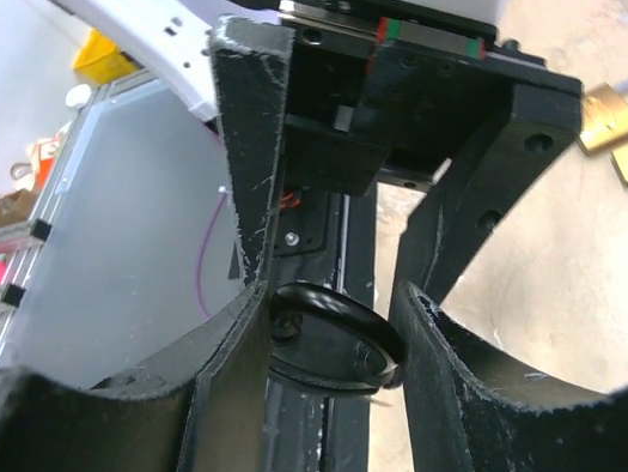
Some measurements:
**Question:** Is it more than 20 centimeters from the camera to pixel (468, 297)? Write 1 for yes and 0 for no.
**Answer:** 1

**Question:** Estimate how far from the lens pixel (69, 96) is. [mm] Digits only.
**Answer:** 932

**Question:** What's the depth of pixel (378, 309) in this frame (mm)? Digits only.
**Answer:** 115

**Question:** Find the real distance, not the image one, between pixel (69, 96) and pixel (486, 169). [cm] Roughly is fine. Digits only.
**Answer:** 98

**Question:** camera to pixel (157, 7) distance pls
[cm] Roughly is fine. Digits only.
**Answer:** 37

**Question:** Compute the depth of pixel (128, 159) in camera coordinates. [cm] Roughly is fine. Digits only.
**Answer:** 74

